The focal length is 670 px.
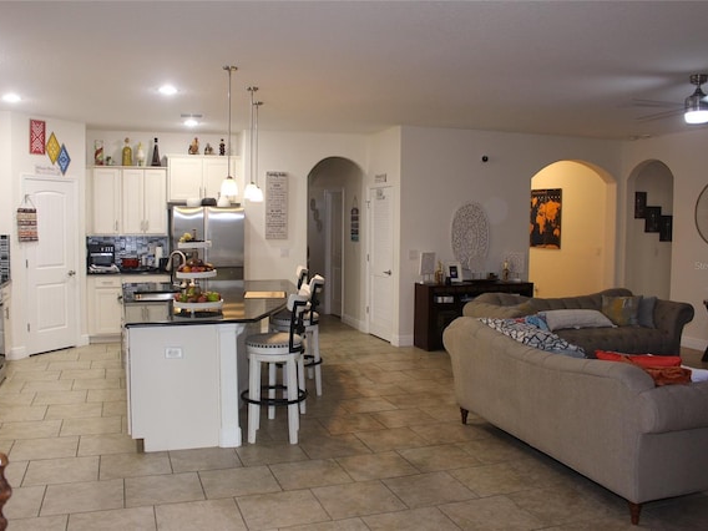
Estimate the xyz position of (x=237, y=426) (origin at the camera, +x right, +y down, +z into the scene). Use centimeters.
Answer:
(-81, 112, 461)

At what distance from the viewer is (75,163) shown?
7948 millimetres

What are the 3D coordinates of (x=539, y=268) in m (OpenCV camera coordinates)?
(3.03, 0.05, 11.03)

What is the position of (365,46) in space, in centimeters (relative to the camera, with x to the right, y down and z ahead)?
(8, -148, 452)

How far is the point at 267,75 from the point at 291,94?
2.50 ft

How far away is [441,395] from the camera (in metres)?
6.00

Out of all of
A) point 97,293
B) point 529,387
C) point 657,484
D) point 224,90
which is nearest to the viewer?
point 657,484

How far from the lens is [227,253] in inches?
324

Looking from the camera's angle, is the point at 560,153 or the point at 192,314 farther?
the point at 560,153

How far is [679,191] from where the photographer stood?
28.1 ft

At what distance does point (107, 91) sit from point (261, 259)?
321cm

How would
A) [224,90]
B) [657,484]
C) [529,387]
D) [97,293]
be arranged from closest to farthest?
1. [657,484]
2. [529,387]
3. [224,90]
4. [97,293]

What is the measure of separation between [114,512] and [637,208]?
27.1 ft

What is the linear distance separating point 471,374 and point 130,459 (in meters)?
2.41

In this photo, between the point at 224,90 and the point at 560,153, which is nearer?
the point at 224,90

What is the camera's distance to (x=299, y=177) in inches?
343

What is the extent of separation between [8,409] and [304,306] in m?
2.77

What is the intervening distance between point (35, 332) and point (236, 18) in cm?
515

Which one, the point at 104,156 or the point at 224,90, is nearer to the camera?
the point at 224,90

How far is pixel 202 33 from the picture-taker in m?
4.23

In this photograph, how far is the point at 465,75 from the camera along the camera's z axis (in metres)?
5.40

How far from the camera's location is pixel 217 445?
458cm

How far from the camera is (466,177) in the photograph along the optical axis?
855 centimetres
